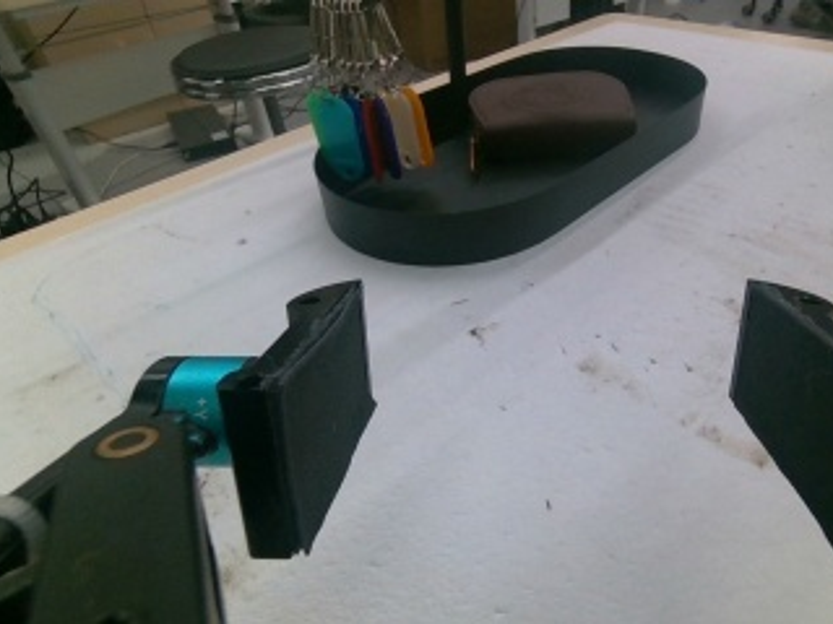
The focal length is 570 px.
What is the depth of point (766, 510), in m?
0.174
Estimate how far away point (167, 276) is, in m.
0.287
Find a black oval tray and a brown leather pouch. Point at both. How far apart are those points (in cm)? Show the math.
Black oval tray: at (438, 217), depth ≈ 26.4 cm
Brown leather pouch: at (558, 115), depth ≈ 35.7 cm
Gap in the image plane ≈ 10.3 cm
Depth gap = 35.7 - 26.4 = 9.3 cm
Distance = √(gap in the image plane² + depth gap²) = √(10.3² + 9.3²) = 13.9 cm
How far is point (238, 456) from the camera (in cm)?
7.3
